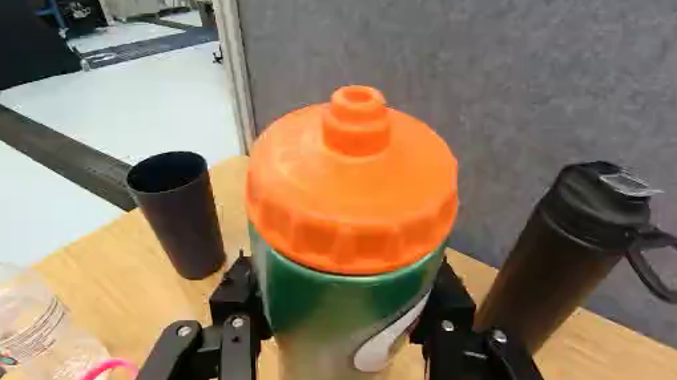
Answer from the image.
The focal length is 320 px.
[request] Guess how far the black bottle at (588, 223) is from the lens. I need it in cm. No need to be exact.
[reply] 24 cm
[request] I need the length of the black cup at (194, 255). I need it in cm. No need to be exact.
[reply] 18 cm
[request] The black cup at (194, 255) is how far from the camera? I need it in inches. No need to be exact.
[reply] 17 in
